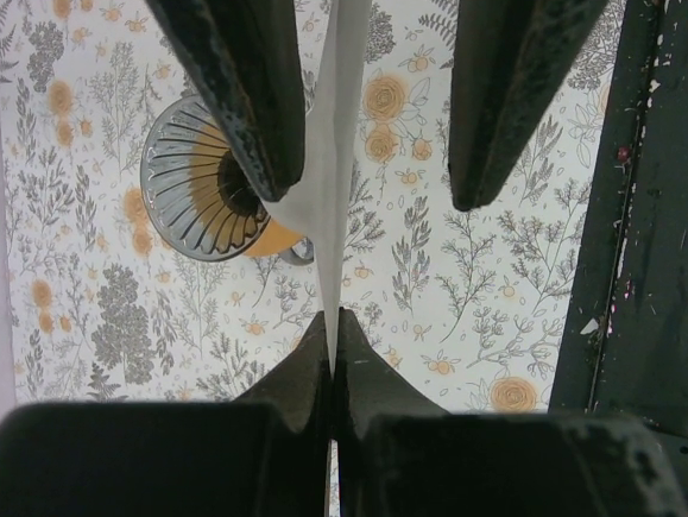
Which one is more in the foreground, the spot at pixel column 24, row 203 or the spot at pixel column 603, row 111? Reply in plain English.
The spot at pixel column 603, row 111 is in front.
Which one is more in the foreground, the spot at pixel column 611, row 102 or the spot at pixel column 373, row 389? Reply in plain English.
The spot at pixel column 373, row 389 is in front.
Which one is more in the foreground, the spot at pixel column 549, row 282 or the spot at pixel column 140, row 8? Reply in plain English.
The spot at pixel column 549, row 282 is in front.
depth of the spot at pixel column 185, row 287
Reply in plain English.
0.532 m, roughly.
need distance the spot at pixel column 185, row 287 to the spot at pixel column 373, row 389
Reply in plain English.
Looks like 0.486 m.
